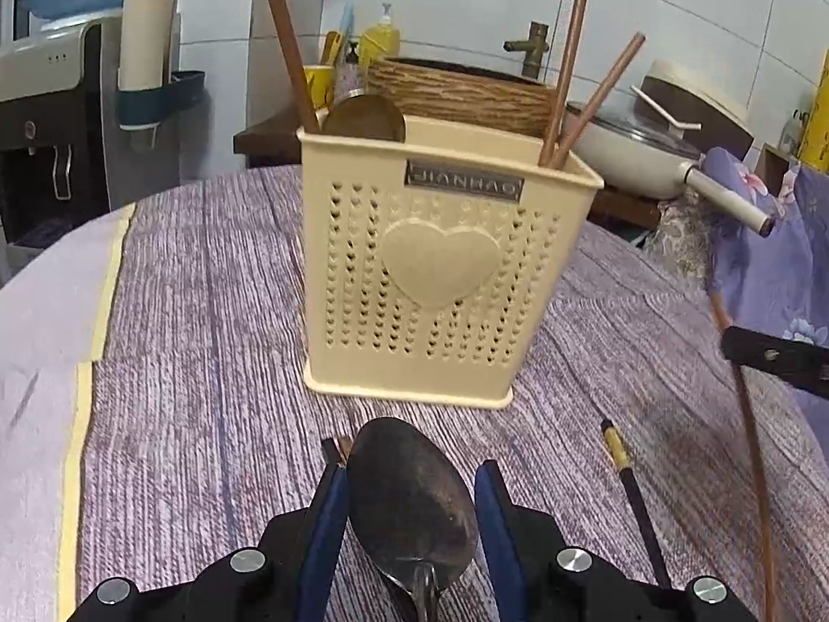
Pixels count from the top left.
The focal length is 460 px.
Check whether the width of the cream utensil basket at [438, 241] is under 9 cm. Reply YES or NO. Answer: NO.
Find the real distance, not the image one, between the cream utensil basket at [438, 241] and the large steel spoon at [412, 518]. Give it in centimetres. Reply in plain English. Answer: Straight-line distance, the cream utensil basket at [438, 241] to the large steel spoon at [412, 518]: 12.8 cm.
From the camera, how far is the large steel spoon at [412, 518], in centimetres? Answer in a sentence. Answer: The large steel spoon at [412, 518] is at a depth of 14.0 cm.
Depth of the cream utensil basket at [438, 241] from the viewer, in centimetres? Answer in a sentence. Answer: The distance between the lens and the cream utensil basket at [438, 241] is 21.1 cm.
